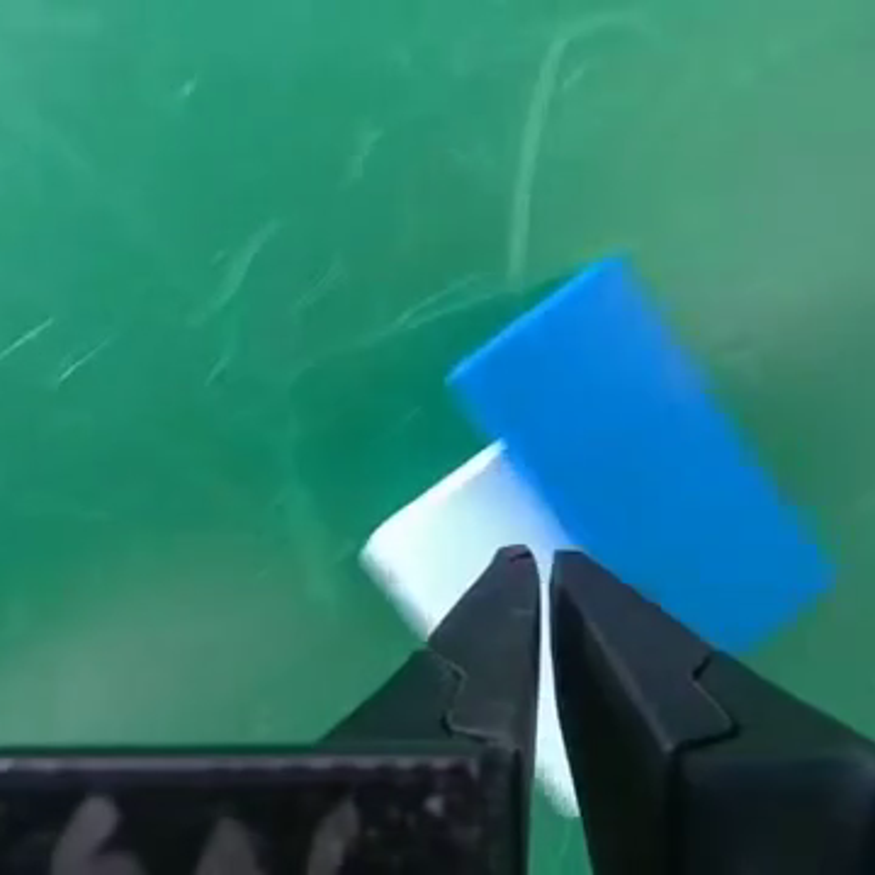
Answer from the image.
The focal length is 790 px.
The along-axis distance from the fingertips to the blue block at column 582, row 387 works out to 1.0 cm.
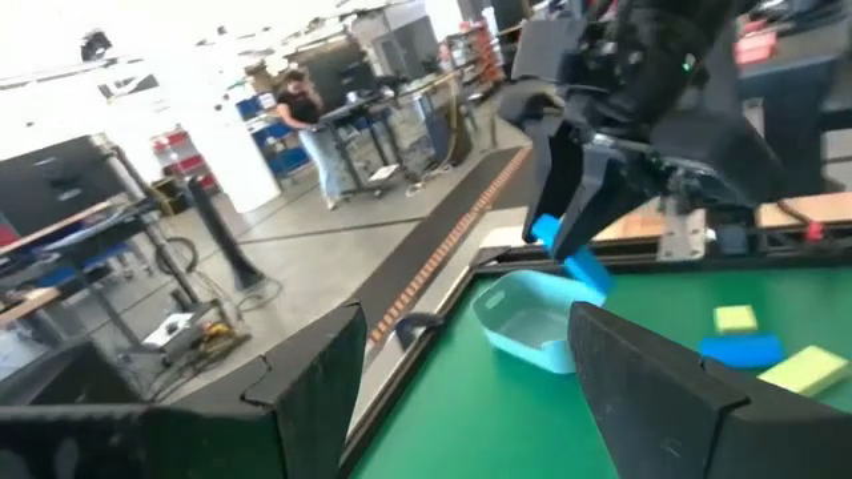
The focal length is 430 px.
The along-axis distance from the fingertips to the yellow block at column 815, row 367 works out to 22.2 cm.
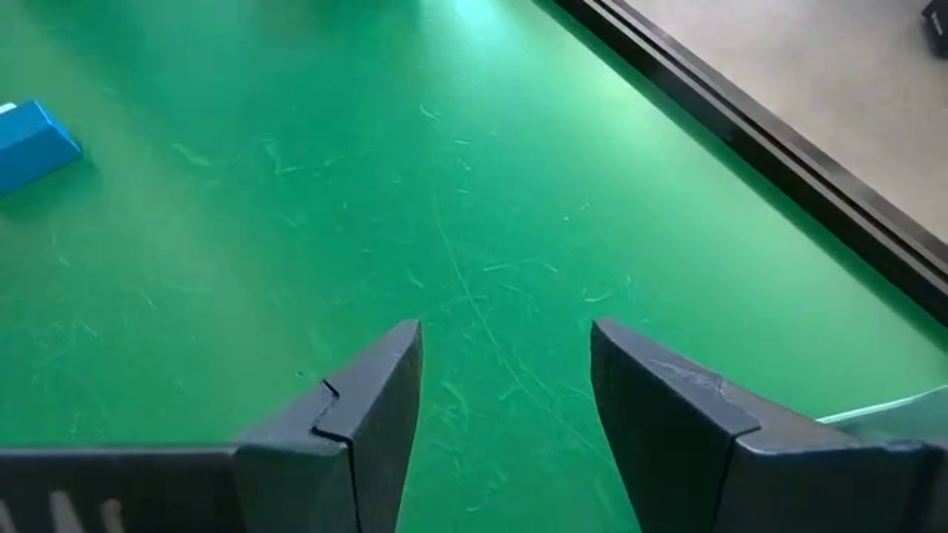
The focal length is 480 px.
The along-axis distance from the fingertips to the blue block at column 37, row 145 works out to 20.5 cm.
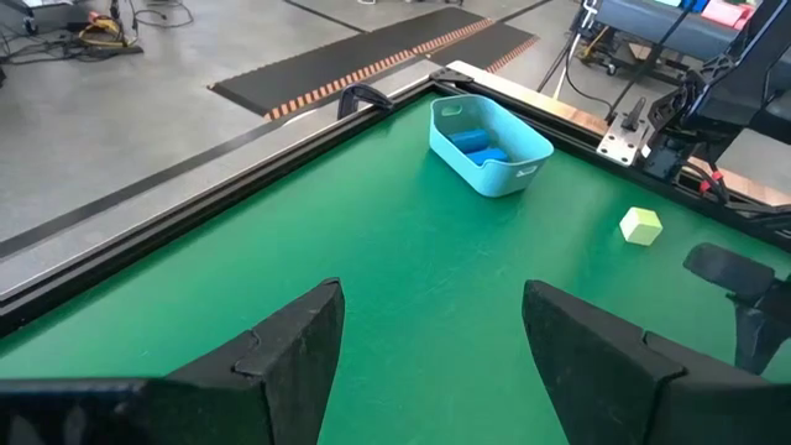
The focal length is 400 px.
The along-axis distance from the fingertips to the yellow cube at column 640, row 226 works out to 33.5 cm.
